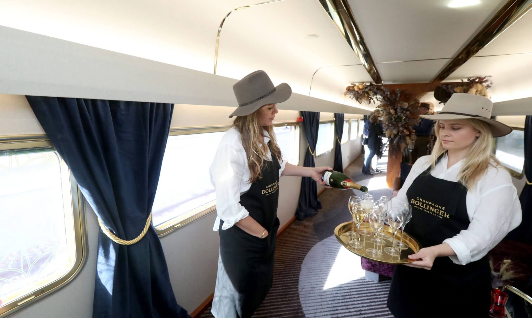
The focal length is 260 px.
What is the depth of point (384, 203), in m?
1.91
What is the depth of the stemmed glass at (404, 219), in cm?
160.0
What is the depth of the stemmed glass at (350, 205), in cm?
184.3
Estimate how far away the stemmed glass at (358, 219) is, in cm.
174.3
